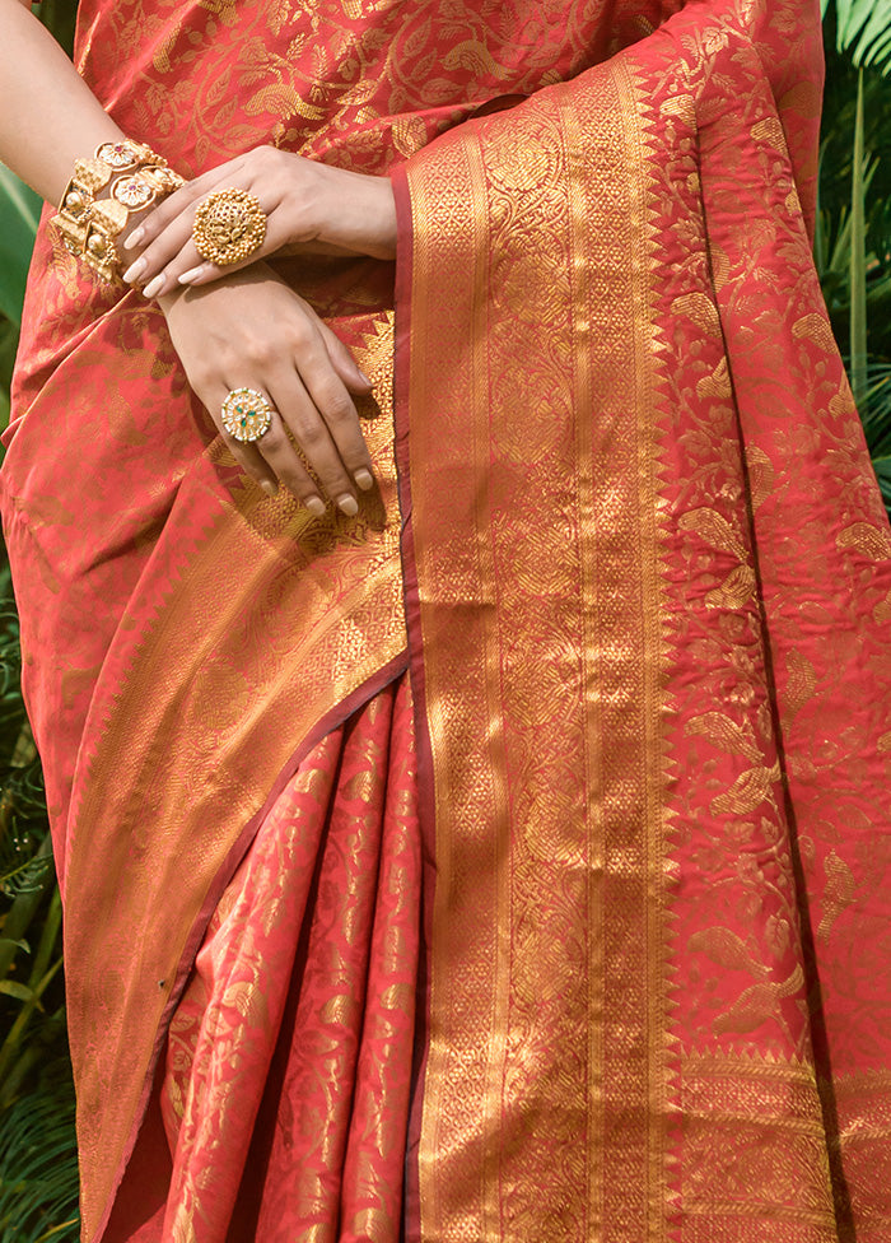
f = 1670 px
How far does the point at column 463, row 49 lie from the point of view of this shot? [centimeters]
98.7
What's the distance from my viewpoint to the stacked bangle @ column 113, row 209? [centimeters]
92.9
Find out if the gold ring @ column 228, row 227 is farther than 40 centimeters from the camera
yes
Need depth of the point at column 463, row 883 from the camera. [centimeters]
91.0
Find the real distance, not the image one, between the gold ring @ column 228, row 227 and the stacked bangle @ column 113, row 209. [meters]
0.073
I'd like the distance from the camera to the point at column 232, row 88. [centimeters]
97.7
